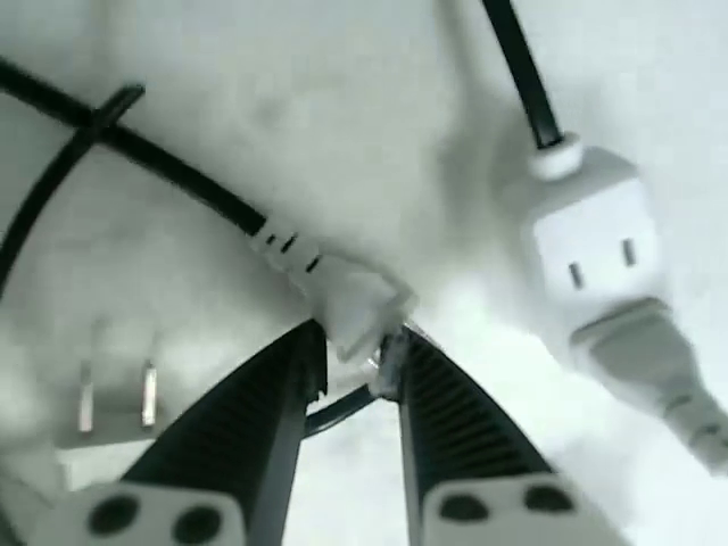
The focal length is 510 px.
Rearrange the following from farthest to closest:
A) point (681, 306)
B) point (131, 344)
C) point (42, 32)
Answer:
point (681, 306) > point (131, 344) > point (42, 32)

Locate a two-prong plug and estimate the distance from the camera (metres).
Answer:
[146, 397], 0.127 metres

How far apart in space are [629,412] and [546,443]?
0.094 ft

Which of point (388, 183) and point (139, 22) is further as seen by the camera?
point (388, 183)

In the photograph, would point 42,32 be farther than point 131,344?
No

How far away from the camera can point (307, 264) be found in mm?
124

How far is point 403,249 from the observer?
0.131m

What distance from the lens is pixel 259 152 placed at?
11.6cm

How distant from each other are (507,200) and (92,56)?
97 millimetres

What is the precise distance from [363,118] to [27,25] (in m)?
0.069

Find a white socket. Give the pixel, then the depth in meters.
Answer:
(592, 233), 0.123 meters

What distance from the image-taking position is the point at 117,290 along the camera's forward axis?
0.390 ft

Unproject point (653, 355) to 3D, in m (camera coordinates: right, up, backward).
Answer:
(0.065, -0.019, -0.120)

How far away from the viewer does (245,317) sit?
12.7cm

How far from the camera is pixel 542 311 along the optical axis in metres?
0.136

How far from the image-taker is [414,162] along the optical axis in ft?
0.408

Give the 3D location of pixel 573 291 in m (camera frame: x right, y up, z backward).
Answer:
(0.049, -0.005, -0.127)

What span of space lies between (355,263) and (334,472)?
0.062 meters

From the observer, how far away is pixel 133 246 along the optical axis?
11.7 centimetres
